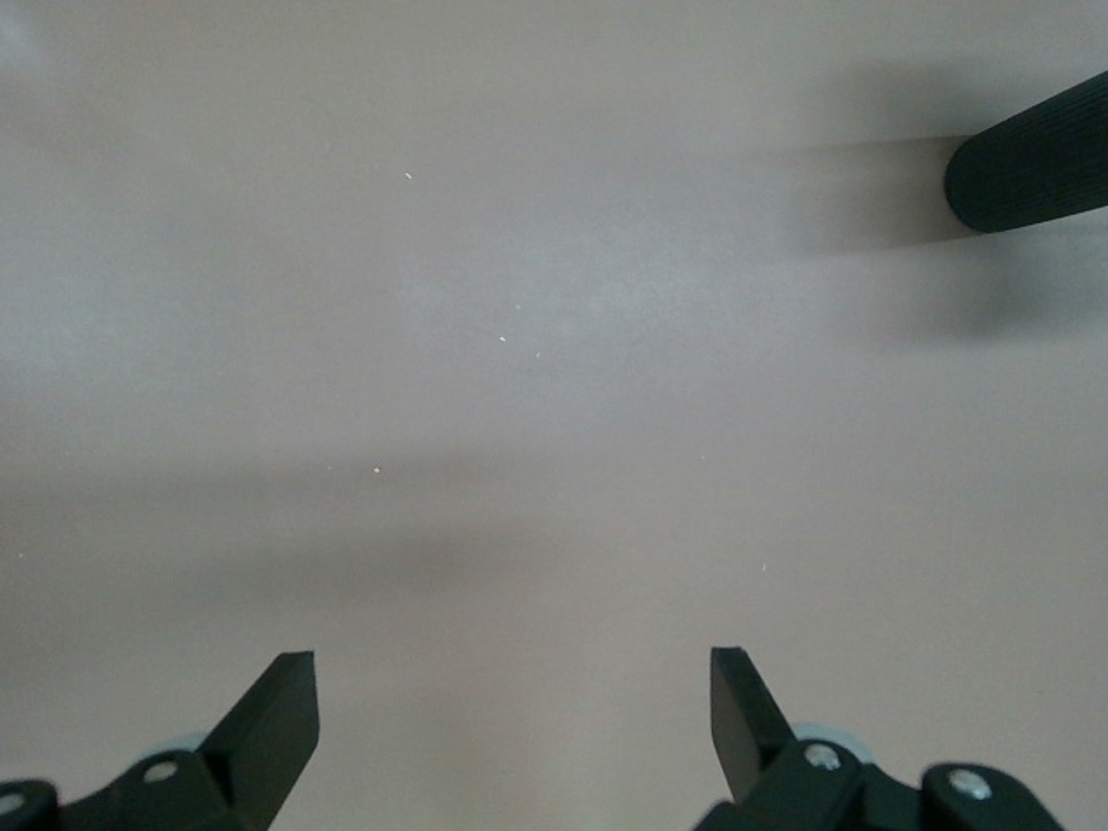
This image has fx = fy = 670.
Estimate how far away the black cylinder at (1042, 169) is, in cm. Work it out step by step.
Actual span ≈ 9.2 cm
Edge pixels: (1017, 115), (1064, 217)
Span in pixels = √((1064 - 1017)² + (217 - 115)²) = 112 px
Depth = focal length × actual span / span in pixels = 670 × 9.2 / 112 = 55.0 cm
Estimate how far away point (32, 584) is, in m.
0.63
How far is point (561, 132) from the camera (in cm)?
61.2
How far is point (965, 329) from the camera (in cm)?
64.9
